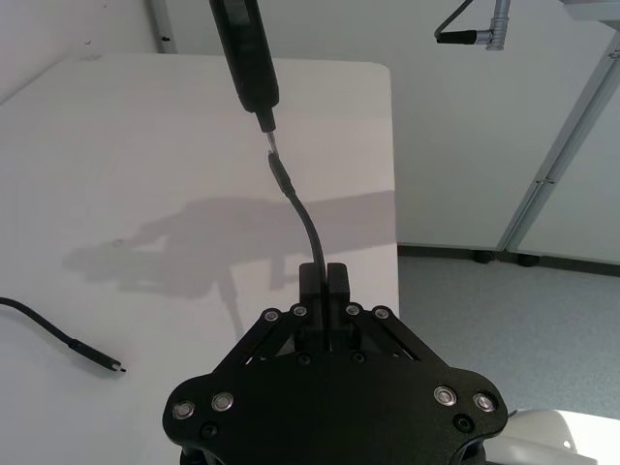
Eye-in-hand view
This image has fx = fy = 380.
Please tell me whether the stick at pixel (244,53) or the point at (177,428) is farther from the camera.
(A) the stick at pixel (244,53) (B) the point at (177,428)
A
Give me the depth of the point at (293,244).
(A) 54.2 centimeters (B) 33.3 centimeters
B
